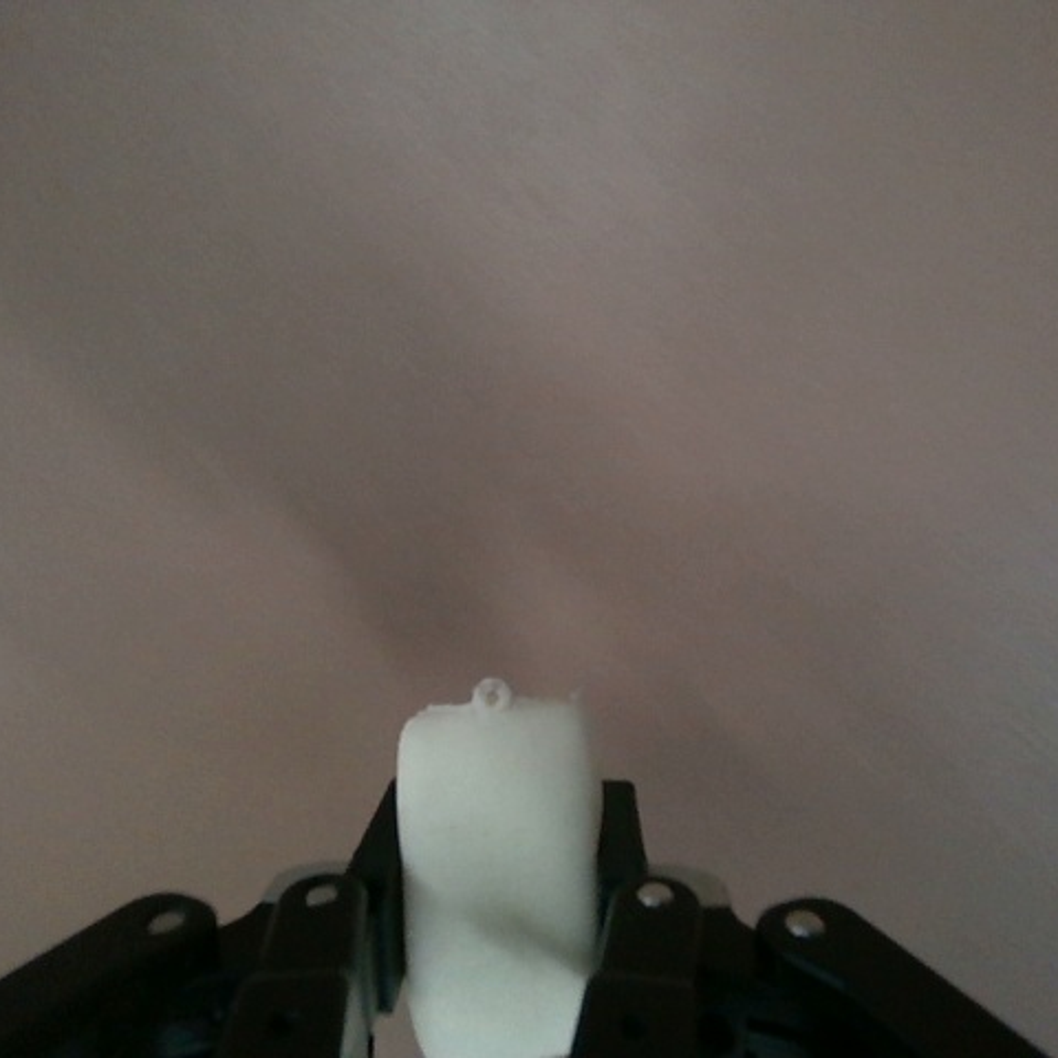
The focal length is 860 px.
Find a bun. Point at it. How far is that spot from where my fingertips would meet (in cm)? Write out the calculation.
Where the fingertips would meet: at (508, 861), depth ≈ 16.4 cm
Bun: at (497, 851), depth ≈ 13.1 cm
Forward = object depth - fingertip depth = 13.1 - 16.4 = -3.3 cm
Right of the fingertips ≈ 0.0 cm
Down from the fingertips ≈ -1.4 cm
Total distance = sqrt(forward^2 + right^2 + down^2) = sqrt((-3.3)^2 + 0.0^2 + (-1.4)^2) = 3.6 cm
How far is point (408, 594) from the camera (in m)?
0.244
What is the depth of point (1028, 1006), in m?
0.238
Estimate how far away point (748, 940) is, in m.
0.114
